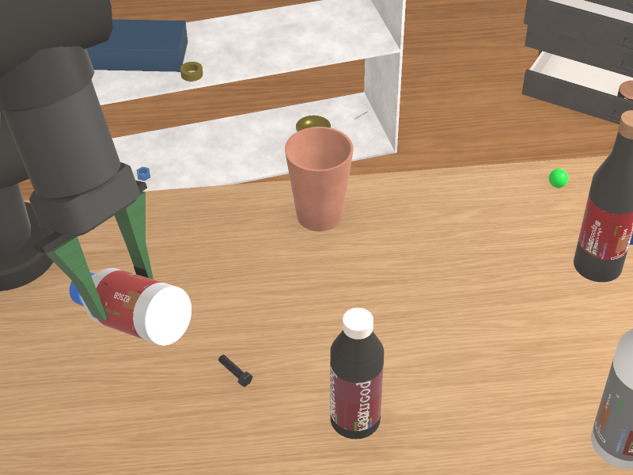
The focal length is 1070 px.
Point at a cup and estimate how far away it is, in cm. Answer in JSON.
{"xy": [319, 185], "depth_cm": 131.3}
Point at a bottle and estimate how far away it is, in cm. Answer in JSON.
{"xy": [140, 305], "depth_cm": 85.6}
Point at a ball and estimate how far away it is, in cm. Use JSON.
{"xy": [558, 178], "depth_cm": 141.9}
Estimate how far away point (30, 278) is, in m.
1.315
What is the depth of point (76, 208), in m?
0.818
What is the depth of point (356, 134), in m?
2.838
